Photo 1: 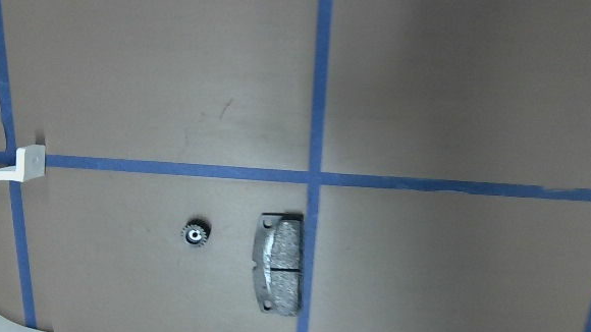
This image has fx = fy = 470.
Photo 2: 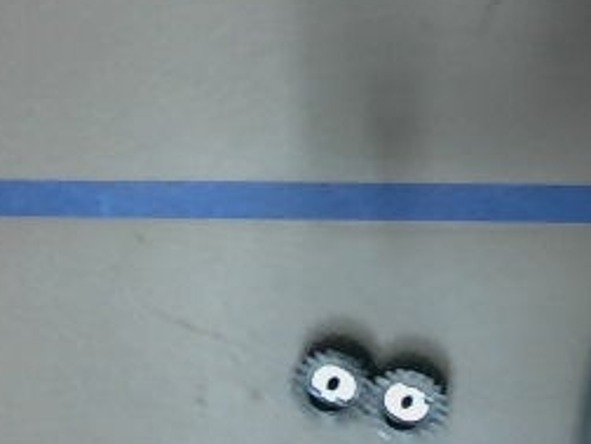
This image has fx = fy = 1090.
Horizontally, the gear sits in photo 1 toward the left.
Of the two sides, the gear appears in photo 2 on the right.
